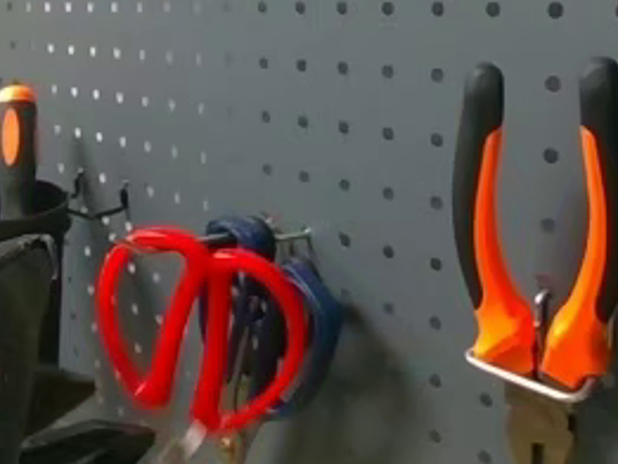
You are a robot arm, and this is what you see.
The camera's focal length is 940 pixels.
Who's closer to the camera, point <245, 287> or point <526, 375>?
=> Point <526, 375>.
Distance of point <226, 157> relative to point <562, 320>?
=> 19 centimeters.
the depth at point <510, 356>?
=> 30 centimeters.
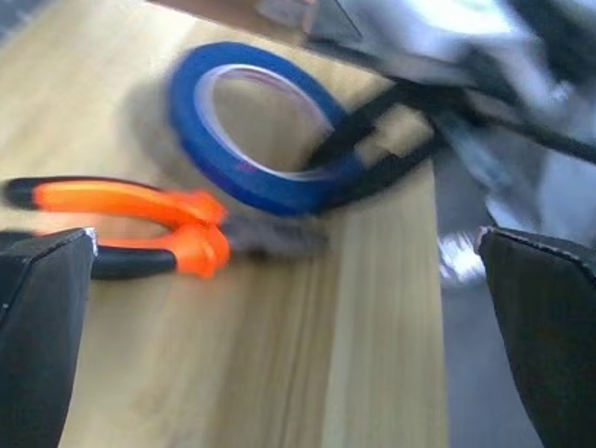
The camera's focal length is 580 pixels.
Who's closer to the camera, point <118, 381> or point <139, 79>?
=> Point <118, 381>.
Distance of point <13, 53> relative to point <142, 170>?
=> 13 centimeters.
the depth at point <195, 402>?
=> 23 centimeters.
